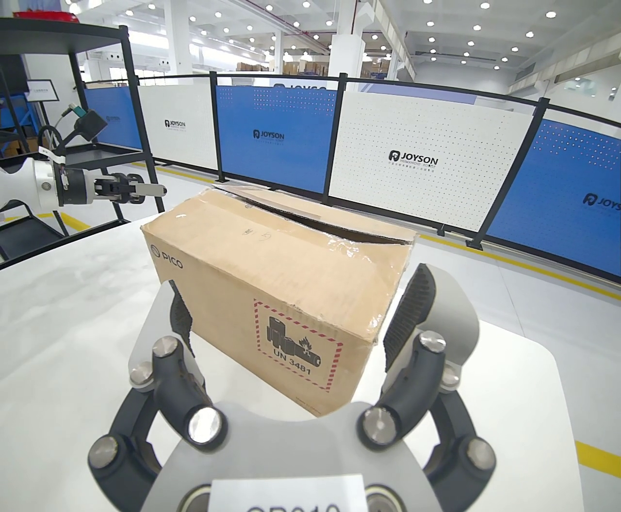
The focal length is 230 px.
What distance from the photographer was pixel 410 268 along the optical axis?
1.658 metres

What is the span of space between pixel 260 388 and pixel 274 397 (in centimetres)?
2.2

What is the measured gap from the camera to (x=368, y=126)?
2.076 m

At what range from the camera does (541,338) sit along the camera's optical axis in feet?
3.946

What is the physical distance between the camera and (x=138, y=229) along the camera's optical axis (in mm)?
634

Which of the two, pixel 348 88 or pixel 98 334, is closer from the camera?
pixel 98 334

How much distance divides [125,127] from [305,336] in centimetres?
427.3

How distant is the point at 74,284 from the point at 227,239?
0.404 m

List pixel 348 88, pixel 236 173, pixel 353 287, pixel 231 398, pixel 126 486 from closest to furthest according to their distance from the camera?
pixel 126 486, pixel 353 287, pixel 231 398, pixel 348 88, pixel 236 173

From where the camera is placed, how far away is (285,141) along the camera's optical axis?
2.452 m

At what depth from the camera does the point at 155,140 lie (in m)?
3.240

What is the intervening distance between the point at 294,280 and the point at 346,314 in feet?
0.190

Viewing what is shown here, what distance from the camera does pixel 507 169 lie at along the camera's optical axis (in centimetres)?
174.3

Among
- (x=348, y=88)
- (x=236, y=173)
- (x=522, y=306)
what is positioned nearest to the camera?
(x=522, y=306)

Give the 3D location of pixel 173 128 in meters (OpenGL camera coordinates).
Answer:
(-1.669, 1.668, -3.006)

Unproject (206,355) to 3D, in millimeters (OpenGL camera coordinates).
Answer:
(-137, -145, -344)

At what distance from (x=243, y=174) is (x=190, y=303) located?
2838 mm

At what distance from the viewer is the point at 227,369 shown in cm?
32.9

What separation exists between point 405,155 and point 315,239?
86.03 inches

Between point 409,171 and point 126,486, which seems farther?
point 409,171

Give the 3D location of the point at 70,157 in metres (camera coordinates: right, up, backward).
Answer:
(-0.774, 0.335, -0.748)

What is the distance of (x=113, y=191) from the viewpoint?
368 mm

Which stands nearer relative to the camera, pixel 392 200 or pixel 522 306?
pixel 522 306
